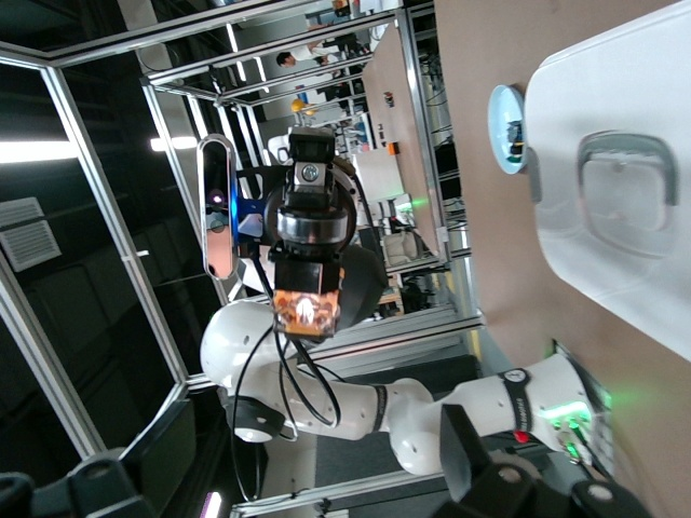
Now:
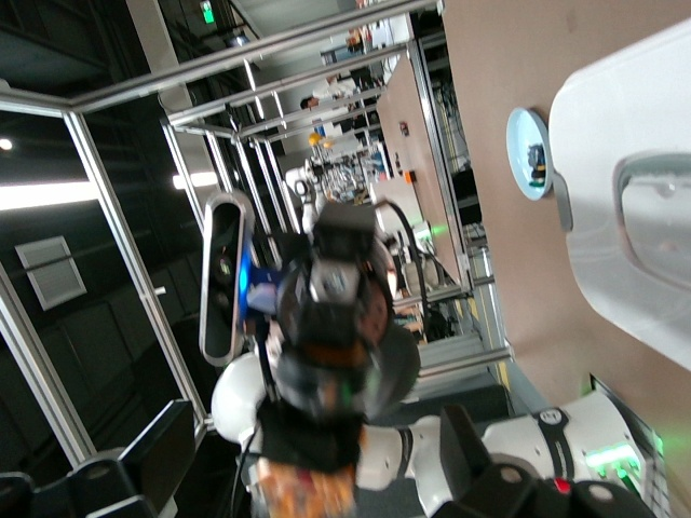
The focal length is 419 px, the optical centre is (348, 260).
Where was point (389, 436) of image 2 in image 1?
[365, 391]
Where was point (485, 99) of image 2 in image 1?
[470, 74]
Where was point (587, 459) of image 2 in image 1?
[545, 413]
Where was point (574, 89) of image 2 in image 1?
[549, 70]
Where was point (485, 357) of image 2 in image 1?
[458, 325]
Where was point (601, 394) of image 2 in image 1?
[561, 356]
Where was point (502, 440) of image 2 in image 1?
[470, 396]
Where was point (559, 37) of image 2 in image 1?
[543, 16]
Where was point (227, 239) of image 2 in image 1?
moved
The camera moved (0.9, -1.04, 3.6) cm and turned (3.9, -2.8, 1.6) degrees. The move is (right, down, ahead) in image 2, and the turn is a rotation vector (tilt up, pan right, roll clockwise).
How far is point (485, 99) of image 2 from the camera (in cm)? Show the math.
Same point in image 1: (470, 74)
Lens distortion: small
Corrected for the turn = (470, 74) rotated by (-3.9, 2.8, -1.6) degrees = (484, 101)
Disparity in y = 101 - 99 = 2 px, too small to triangulate
Depth by eye ≈ 104.2 cm
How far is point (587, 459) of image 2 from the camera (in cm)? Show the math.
Same point in image 1: (545, 413)
Lens distortion: small
Corrected for the turn = (545, 413) rotated by (-3.9, 2.8, -1.6) degrees = (581, 444)
Disparity in y = 444 - 459 = -15 px
Pixels from centre = 444 - 260 = 184 px
Depth = (focal length × move down - pixels from centre × move ahead) / disparity = (419 × (-1.04) - 184 × 3.6) / (-15) = (-435.76 - 662.4) / (-15) = -1098.16 / (-15) = 73.2 cm
